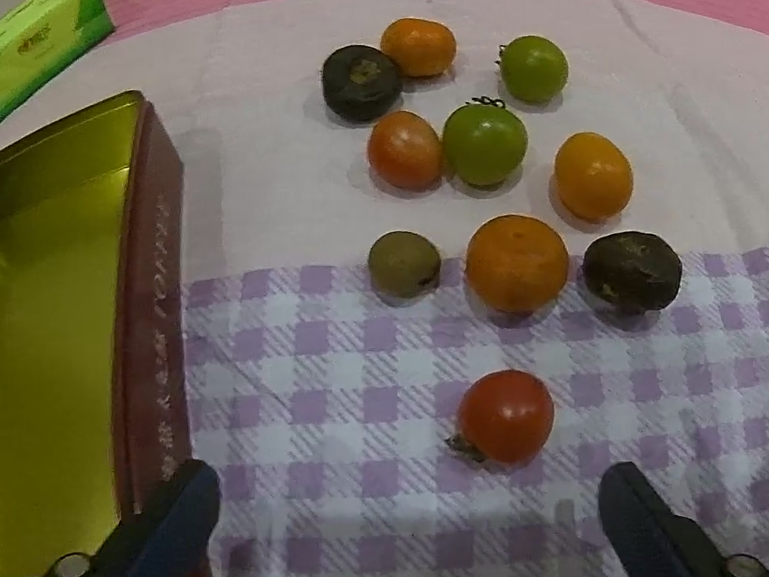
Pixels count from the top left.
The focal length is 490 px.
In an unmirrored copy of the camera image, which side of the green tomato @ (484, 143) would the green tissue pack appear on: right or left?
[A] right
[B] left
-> B
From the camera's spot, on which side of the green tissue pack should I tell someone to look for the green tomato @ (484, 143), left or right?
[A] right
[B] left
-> A
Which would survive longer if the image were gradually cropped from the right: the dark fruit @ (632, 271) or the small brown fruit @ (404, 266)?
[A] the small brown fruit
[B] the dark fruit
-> A
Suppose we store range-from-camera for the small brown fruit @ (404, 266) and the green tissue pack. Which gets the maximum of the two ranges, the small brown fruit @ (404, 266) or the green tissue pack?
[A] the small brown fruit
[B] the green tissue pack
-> B
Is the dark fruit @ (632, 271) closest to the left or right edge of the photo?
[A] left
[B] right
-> B
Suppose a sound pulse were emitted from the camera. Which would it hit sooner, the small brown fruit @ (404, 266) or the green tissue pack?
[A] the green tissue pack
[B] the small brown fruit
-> B
